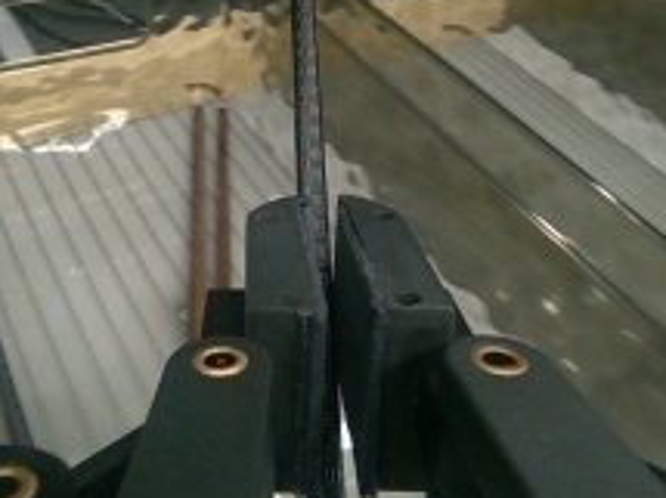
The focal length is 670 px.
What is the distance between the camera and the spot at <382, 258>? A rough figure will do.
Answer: 0.09 meters
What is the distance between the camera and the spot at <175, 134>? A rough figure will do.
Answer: 0.30 meters
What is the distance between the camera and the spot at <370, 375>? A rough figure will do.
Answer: 0.08 meters
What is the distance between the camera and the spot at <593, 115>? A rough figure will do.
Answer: 0.38 meters
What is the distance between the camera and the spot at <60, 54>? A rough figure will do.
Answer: 0.27 meters
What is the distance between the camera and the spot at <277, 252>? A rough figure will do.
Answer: 0.09 meters
